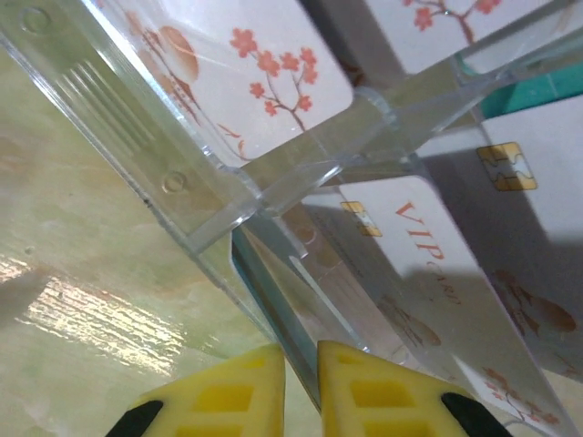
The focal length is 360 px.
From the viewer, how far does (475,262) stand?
6.9 centimetres

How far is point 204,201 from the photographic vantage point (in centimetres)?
12.8

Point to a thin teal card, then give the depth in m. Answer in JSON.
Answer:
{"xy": [264, 296], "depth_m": 0.100}

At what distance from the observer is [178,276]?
0.131m

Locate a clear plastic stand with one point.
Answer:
(182, 137)

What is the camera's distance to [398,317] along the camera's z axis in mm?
115

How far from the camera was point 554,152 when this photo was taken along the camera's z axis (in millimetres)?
62

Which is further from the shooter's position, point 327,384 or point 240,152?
point 240,152

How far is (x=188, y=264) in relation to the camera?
13.1cm

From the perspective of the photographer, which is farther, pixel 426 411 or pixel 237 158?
pixel 237 158

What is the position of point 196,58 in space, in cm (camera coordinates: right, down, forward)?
(-2.1, -3.5, 7.7)

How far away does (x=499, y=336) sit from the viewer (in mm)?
79

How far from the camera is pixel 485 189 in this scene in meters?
0.077

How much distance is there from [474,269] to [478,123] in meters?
0.029

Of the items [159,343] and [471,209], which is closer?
[471,209]

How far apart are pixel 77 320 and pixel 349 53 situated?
125 millimetres

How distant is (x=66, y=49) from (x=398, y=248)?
0.116 meters

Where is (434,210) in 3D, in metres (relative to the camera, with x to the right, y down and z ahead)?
(0.027, -0.002, 0.068)

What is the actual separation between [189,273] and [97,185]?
44 millimetres
